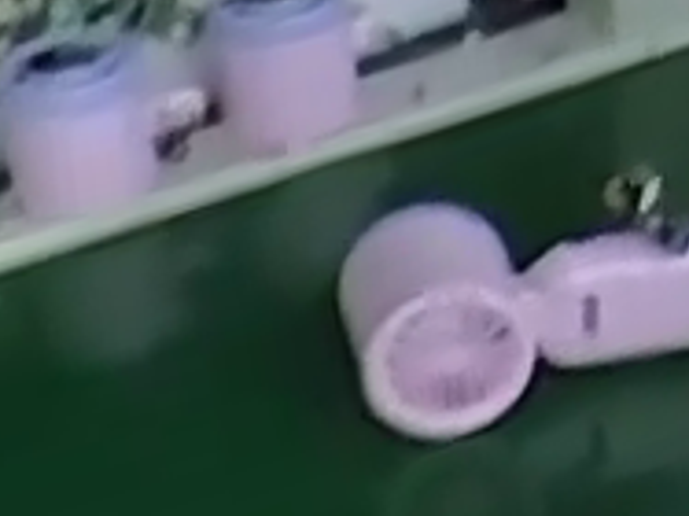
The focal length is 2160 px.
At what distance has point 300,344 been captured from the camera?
0.830m

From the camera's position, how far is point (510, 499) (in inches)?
27.85

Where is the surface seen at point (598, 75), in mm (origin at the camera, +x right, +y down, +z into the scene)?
(103, -74, 869)

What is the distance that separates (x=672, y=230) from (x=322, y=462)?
0.629ft

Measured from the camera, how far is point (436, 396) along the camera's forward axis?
0.675 metres

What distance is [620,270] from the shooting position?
68.2cm

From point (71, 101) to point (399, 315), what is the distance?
0.659ft

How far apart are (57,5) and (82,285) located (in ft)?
0.364

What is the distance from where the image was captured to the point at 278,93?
837 millimetres

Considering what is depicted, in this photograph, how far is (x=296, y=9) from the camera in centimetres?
83.7

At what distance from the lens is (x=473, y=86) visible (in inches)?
33.70

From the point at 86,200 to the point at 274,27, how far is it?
0.098 m

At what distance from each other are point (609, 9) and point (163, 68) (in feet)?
0.599

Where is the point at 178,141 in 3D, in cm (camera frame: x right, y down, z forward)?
(-6.3, -4.4, 83.1)

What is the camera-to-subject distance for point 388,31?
2.820ft

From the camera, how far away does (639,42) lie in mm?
872

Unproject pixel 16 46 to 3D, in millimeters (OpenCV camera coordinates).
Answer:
(-127, -82, 845)
